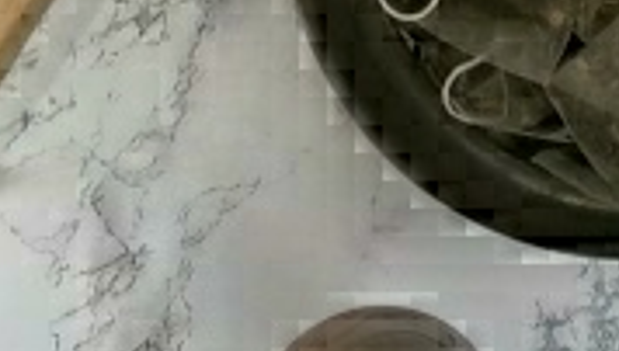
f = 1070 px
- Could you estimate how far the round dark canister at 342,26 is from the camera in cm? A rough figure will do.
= 23
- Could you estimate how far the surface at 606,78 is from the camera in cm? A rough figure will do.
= 22
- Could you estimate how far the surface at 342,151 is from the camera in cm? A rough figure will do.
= 37
